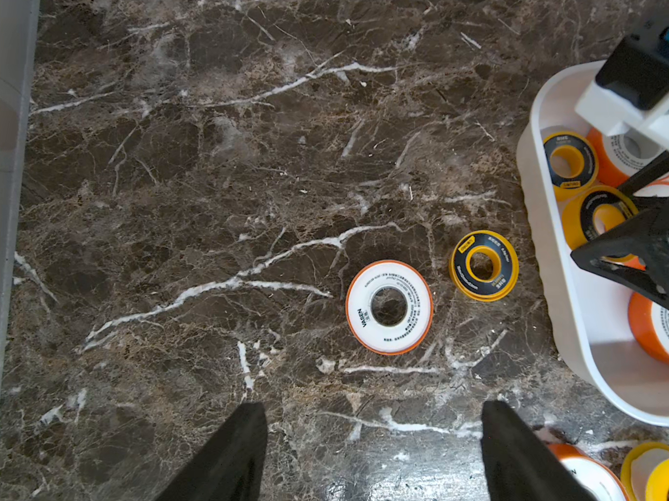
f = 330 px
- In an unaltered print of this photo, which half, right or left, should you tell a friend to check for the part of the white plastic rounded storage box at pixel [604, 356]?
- Right
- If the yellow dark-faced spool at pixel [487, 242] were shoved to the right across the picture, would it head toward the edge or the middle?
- The edge
